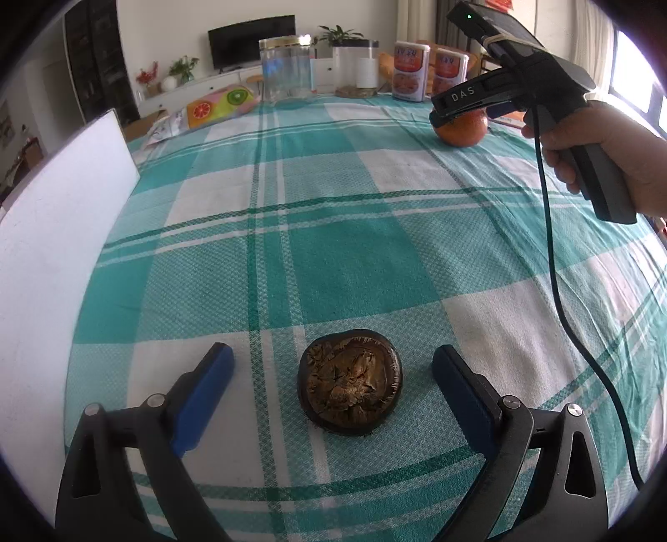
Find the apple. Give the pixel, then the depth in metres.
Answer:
(461, 131), 0.227 metres

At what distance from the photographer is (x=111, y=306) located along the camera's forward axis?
0.130 metres

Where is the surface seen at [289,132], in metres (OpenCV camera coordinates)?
(-0.050, -0.173, 0.274)

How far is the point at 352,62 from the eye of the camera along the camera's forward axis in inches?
12.91

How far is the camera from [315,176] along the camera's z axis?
206 millimetres

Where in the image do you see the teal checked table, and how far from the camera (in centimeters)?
[367, 267], 14.5 centimeters

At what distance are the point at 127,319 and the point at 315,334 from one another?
0.401 feet

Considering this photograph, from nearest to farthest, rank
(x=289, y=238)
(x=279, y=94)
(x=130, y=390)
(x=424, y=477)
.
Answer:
(x=424, y=477) → (x=130, y=390) → (x=289, y=238) → (x=279, y=94)

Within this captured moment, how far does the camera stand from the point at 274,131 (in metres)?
0.278

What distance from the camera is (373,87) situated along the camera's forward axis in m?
0.365

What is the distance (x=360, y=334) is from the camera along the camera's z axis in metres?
0.098

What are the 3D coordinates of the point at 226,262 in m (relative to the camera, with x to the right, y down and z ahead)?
(-0.064, -0.008, 0.150)

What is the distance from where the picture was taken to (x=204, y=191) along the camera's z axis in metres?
0.202

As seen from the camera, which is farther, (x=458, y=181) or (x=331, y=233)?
(x=458, y=181)

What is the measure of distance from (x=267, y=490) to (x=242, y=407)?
0.040 m

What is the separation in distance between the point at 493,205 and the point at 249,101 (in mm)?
367

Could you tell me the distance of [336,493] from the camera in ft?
0.252

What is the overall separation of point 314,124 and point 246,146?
9.4cm

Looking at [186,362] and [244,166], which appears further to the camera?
[244,166]
